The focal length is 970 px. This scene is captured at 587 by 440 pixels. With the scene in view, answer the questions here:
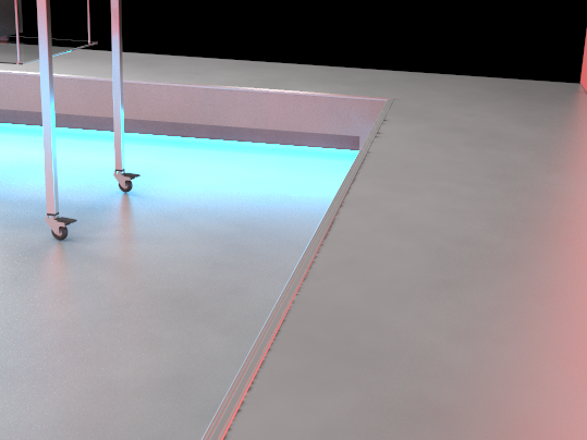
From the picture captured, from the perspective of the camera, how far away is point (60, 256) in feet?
8.48

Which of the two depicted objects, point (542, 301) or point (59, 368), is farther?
point (59, 368)

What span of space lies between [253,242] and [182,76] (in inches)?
56.5

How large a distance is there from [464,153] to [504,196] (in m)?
0.48

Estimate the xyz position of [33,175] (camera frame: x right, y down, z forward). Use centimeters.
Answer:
(-89, -15, 337)

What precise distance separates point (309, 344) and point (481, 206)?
0.92 metres

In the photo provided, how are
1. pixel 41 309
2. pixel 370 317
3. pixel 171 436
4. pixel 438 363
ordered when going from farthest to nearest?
pixel 41 309
pixel 171 436
pixel 370 317
pixel 438 363

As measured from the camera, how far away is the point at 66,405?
1798 mm

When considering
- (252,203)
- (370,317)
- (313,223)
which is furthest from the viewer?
(252,203)

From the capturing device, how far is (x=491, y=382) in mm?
1367

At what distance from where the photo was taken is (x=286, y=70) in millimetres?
4297

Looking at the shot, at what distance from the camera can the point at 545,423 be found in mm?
1256

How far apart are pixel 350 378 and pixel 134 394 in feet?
2.02

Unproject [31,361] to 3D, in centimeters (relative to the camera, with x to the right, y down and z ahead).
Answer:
(-53, 28, 197)

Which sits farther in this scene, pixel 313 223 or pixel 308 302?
pixel 313 223

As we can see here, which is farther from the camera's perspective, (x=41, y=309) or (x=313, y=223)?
(x=313, y=223)

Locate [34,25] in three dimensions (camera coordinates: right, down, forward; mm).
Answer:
(-1222, -918, 4679)

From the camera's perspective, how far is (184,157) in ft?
12.2

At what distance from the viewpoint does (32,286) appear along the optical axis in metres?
2.37

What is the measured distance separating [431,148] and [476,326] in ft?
4.44

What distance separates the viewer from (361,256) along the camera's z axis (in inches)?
74.3

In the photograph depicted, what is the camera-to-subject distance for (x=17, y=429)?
171 cm

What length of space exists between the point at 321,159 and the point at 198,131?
23.3 inches
